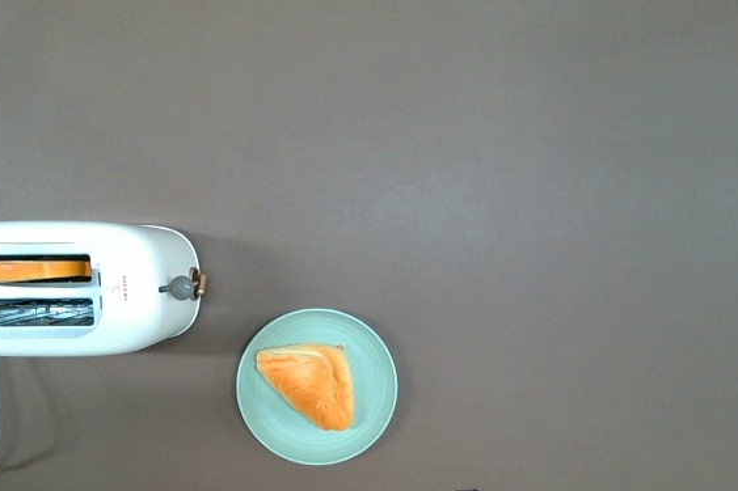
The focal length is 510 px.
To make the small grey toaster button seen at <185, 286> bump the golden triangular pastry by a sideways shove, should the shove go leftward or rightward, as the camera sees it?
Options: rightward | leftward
rightward
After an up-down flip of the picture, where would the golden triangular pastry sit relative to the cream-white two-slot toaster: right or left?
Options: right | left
right
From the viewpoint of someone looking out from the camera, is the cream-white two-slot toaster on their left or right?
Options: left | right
left
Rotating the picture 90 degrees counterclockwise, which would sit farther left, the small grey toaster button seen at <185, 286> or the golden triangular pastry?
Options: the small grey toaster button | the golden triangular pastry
the small grey toaster button
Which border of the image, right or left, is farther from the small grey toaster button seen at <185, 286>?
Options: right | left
right
